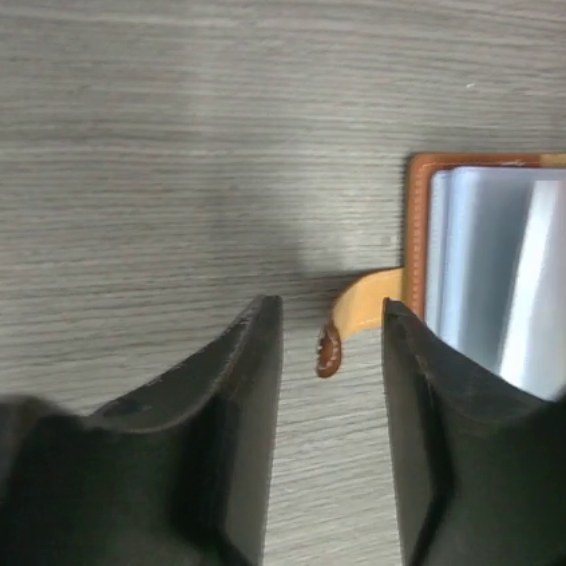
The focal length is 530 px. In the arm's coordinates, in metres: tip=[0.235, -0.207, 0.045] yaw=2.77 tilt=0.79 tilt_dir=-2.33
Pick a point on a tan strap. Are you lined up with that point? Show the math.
Tan strap: pixel (357, 311)
Spot straight below the gripper: (296, 286)
Gap right in the picture ~ 0.022 m
Gap up in the picture ~ -0.011 m
Picture right, in the arm's axes = (cos(yaw), sin(yaw)) = (cos(2.77), sin(2.77)) = (-0.932, 0.363)
Picture up, in the arm's axes = (-sin(yaw), cos(yaw)) = (-0.363, -0.932)
Move = gap right * picture right + gap up * picture up = 0.022 * (-0.932, 0.363) + (-0.011) * (-0.363, -0.932) = (-0.017, 0.018) m
New position = tip + move = (0.235, -0.207) + (-0.017, 0.018) = (0.218, -0.189) m
Length of the move = sqrt((-0.017)**2 + 0.018**2) = 0.025 m
Lined up (within 0.02 m)? 0.025 >= 0.02, so no
